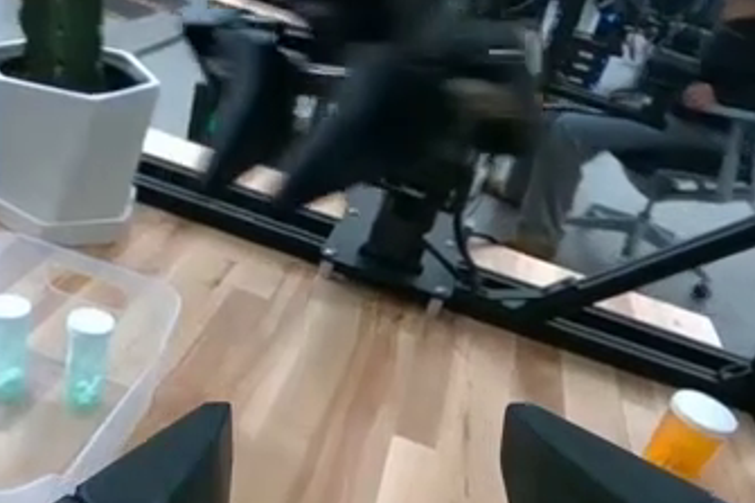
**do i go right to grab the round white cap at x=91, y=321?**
no

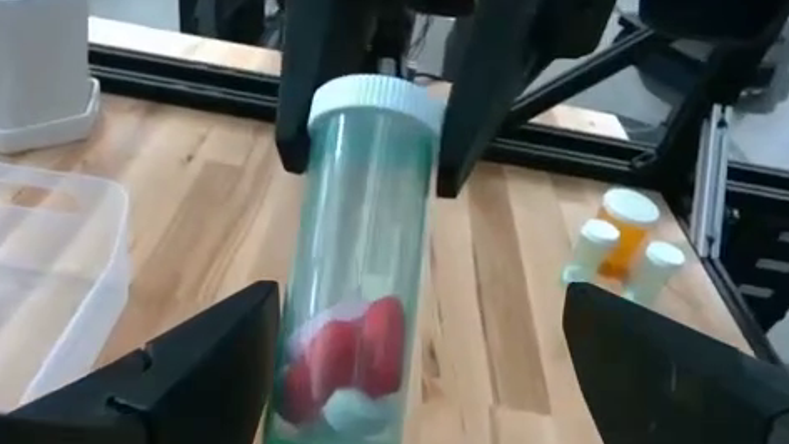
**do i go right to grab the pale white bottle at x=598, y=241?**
yes

